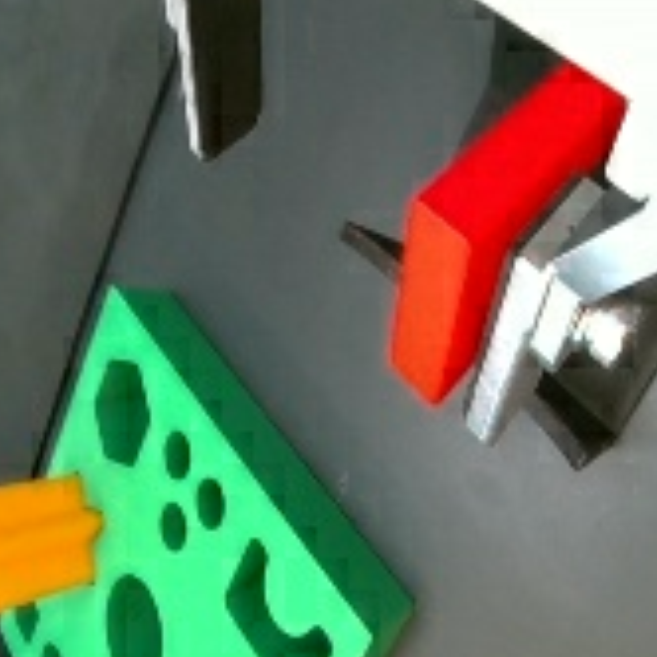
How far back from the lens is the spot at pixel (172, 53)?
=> I'd say 17 inches.
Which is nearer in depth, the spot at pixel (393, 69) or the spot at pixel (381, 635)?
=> The spot at pixel (381, 635) is nearer the lens.
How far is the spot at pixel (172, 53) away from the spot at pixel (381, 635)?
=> Just about 12 inches.
